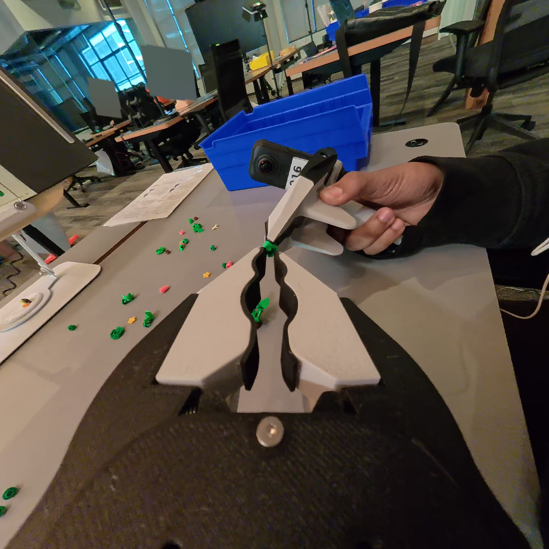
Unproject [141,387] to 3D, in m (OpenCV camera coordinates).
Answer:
(-0.036, 0.031, 0.062)

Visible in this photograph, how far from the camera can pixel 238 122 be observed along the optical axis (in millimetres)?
534

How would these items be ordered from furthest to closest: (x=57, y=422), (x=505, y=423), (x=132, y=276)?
(x=132, y=276)
(x=57, y=422)
(x=505, y=423)

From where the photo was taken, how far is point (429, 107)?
2.297 metres

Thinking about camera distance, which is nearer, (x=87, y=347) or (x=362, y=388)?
(x=362, y=388)

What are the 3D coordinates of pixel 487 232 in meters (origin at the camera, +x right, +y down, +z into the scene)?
(0.189, -0.037, 0.204)

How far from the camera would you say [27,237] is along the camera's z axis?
173.5 cm

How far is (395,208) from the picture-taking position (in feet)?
0.732

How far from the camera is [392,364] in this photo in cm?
6.9

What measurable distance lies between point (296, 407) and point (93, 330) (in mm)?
291

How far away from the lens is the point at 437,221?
8.19 inches

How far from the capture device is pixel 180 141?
2.413 meters

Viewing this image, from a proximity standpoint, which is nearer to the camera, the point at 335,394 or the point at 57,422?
the point at 335,394

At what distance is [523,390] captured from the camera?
148 millimetres

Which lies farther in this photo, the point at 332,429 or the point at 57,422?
the point at 57,422

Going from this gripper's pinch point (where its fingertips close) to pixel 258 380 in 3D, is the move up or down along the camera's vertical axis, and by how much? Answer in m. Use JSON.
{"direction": "down", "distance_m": 0.105}

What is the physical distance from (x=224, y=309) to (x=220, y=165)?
1.433 ft

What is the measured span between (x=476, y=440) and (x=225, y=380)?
164 mm

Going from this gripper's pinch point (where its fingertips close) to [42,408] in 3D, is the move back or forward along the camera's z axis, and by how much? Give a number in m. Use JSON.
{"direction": "forward", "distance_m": 0.090}

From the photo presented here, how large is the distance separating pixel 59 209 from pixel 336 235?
5.310 m

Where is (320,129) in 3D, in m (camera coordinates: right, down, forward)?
(0.070, -0.221, 0.352)

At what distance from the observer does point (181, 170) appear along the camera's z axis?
736 mm

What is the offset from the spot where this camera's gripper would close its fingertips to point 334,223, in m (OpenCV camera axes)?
(0.045, -0.024, 0.021)

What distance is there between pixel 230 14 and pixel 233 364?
21.693ft

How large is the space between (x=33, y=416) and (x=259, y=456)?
33.3 cm

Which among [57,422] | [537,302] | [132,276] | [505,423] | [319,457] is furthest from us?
[132,276]

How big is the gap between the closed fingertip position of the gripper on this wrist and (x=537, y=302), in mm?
241
